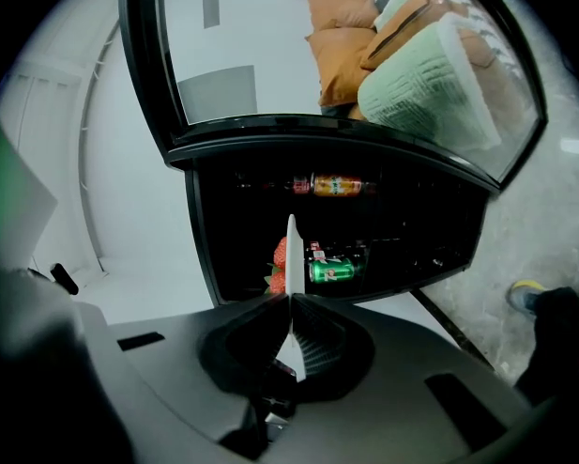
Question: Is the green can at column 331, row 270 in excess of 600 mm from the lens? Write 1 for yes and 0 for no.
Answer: 0

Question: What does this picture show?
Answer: A gripper reaches toward the dark inside of a small open fridge holding drinks, with orange and pale green cushions or fabric reflected in or seen through the glass beside it.

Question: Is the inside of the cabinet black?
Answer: Yes, the inside of the cabinet is black.

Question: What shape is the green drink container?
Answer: It is a cylinder.

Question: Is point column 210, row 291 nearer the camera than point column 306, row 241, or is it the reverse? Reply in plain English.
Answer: Between point column 210, row 291 and point column 306, row 241, the one closer to the camera is point column 210, row 291.

